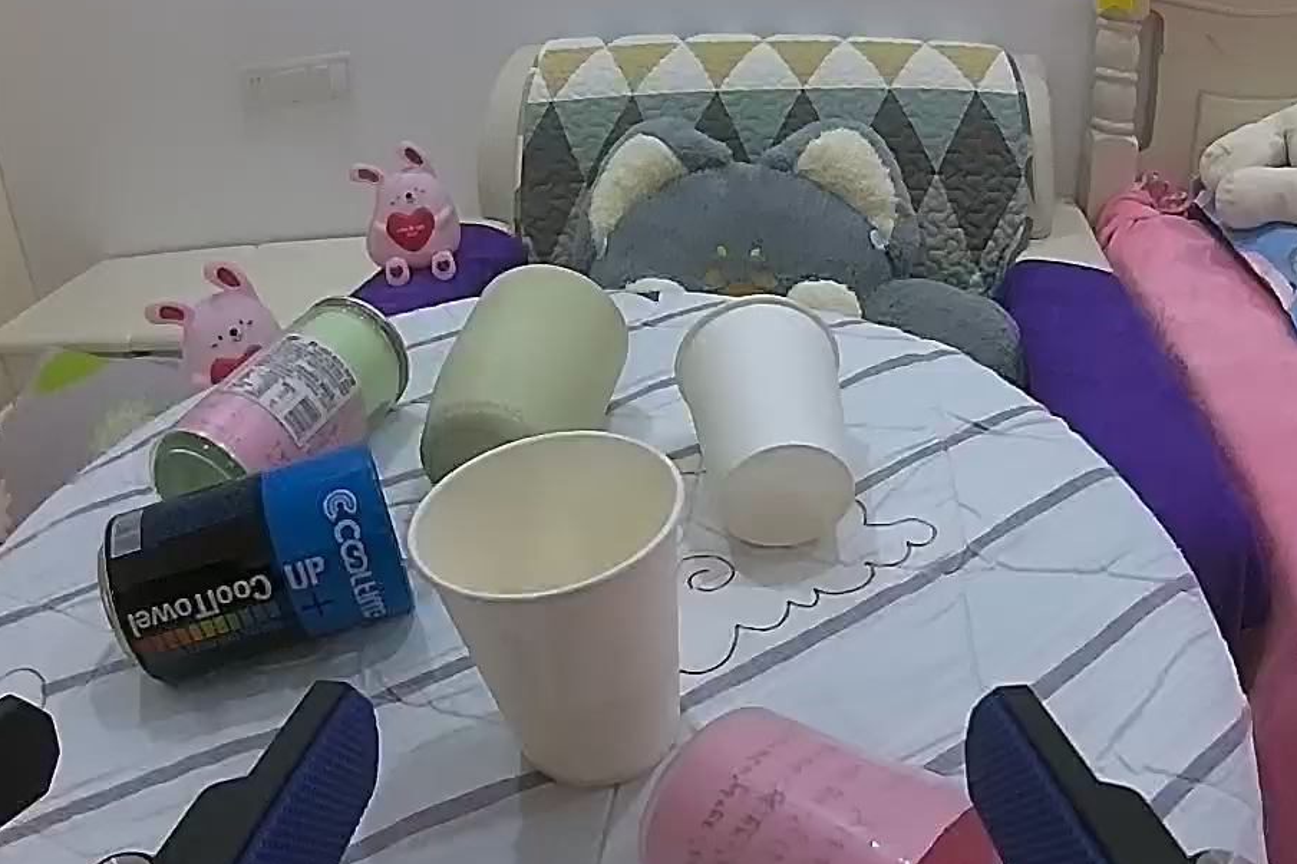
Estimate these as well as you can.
1. Which of the paper cup seen at [551, 546] or the pink cup seen at [829, 863] does not have the other one to its left, from the camera's view?
The paper cup.
2. Advising a photographer using on-camera flash on two matching objects: which risks being underexposed, the pink cup seen at [829, 863] or the paper cup seen at [551, 546]?
The paper cup.
3. Suppose the wrist-camera picture is spun 180 degrees. Of the paper cup seen at [551, 546] or the pink cup seen at [829, 863], which ends up closer to the image's bottom?
The paper cup.
4. If you cropped rows off the bottom of the photo one at a time, which of the pink cup seen at [829, 863] or the paper cup seen at [551, 546] would disappear first?
The pink cup.
